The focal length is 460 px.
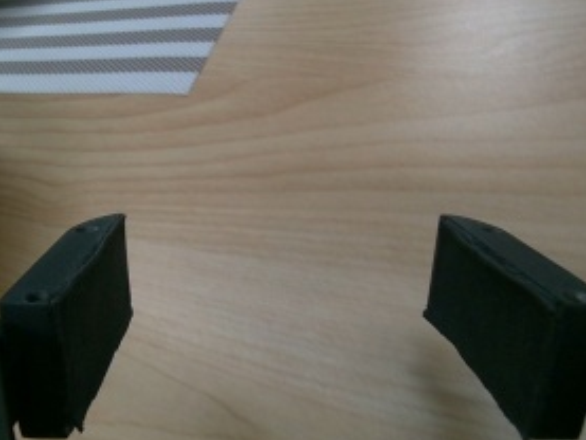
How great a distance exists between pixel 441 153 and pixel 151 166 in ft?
0.355

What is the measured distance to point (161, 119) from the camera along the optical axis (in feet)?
0.639

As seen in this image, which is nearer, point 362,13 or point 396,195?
point 396,195

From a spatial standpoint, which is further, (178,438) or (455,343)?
(178,438)

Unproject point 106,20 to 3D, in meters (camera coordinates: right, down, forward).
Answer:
(-0.106, -0.114, 0.250)

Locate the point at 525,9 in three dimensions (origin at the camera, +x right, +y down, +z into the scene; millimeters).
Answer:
(93, -85, 196)

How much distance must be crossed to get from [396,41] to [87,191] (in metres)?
0.143

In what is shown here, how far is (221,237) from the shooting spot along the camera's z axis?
15.5 centimetres

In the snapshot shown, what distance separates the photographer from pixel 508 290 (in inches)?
3.07

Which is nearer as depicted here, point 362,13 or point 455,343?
point 455,343

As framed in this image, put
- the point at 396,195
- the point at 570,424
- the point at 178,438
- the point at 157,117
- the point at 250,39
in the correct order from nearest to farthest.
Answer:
1. the point at 570,424
2. the point at 178,438
3. the point at 396,195
4. the point at 157,117
5. the point at 250,39

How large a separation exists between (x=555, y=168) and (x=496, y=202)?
22mm

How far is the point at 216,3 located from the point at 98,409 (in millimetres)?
205

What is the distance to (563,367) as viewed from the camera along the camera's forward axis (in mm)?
71

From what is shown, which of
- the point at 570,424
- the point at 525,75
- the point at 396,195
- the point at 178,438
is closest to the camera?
the point at 570,424

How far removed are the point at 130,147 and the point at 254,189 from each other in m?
0.063

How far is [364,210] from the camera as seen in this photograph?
0.153 metres

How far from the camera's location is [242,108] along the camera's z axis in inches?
7.48

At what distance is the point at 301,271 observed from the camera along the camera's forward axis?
144 millimetres

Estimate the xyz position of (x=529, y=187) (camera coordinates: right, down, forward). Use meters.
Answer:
(0.072, -0.010, 0.149)

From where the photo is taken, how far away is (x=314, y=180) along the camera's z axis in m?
0.163

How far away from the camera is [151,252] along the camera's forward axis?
0.156 m

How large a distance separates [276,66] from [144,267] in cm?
10.6
